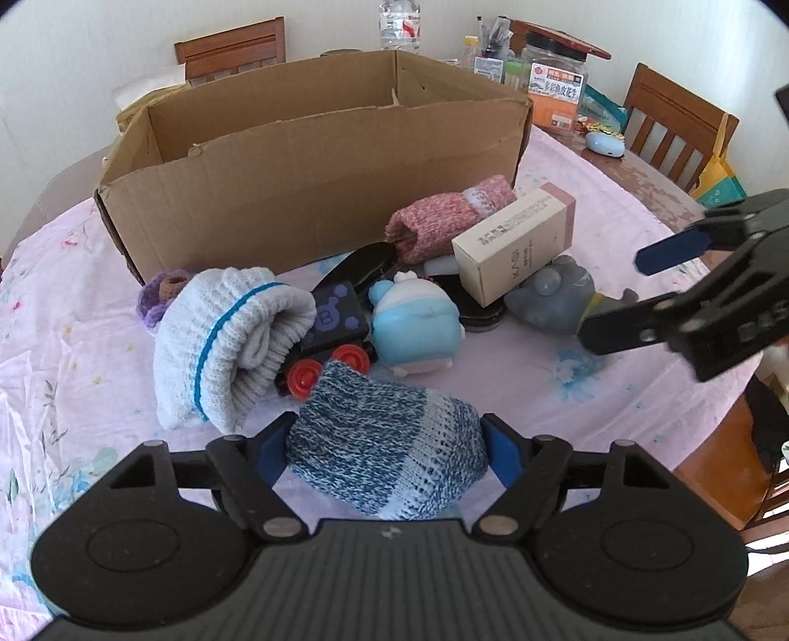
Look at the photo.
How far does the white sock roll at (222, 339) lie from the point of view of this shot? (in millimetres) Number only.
127

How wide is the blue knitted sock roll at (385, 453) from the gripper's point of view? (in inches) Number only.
2.8

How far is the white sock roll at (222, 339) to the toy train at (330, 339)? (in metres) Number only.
0.057

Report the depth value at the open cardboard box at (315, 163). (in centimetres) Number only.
18.9

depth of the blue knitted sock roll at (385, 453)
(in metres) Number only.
0.122

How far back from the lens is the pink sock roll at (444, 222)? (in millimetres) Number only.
197

